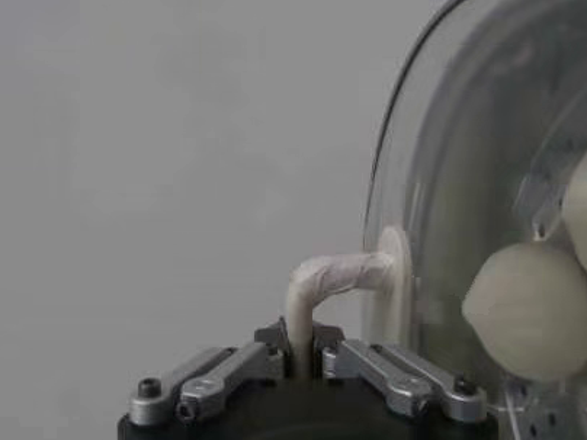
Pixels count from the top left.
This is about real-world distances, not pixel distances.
Work out how far pixel x=175, y=63 is from pixel x=22, y=289. No need to be exact. Answer: roughly 261 millimetres
I'm wondering how far pixel x=39, y=112 is from pixel x=247, y=254. No need to be exact. Answer: roughly 238 millimetres
How far does the camera sit from pixel x=39, y=112? No need to be exact. Answer: roughly 432 millimetres
